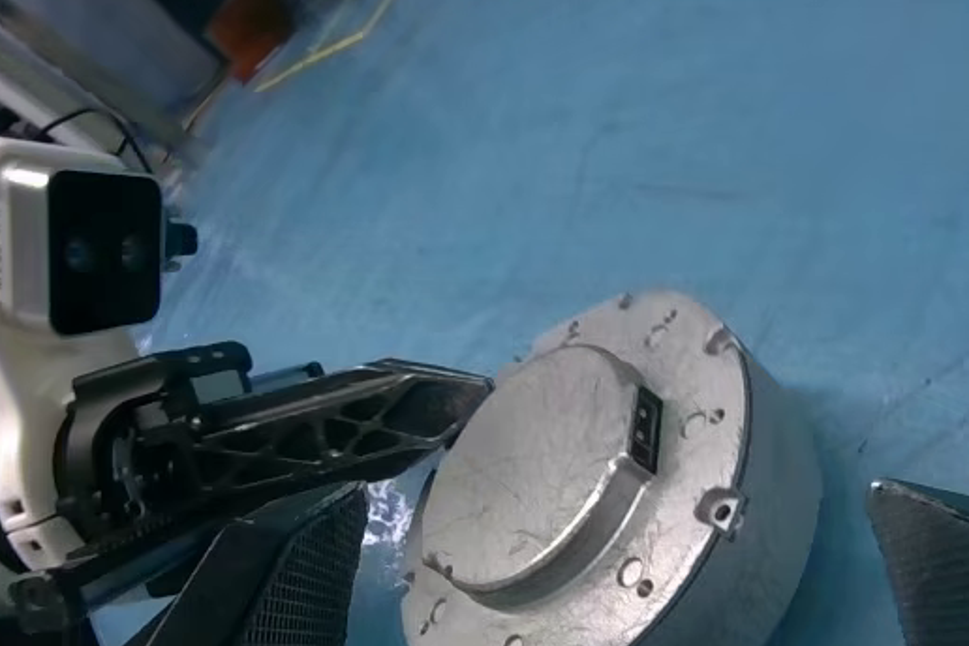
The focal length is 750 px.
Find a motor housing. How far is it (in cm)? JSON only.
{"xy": [752, 573], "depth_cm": 12.7}
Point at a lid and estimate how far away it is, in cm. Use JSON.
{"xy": [562, 489], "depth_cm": 13.7}
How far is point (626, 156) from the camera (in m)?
0.273
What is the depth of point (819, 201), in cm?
19.9
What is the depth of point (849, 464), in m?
0.156
